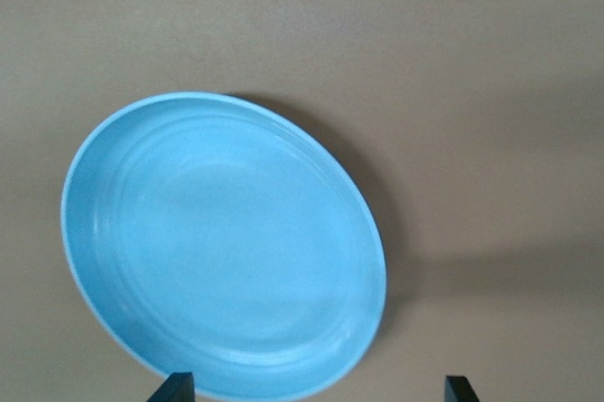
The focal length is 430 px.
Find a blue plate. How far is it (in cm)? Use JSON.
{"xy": [222, 245], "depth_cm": 27.1}
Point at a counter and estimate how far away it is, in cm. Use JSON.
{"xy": [548, 129], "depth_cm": 21.7}
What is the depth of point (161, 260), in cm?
28.3
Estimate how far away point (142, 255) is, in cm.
28.3
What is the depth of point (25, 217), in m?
0.30
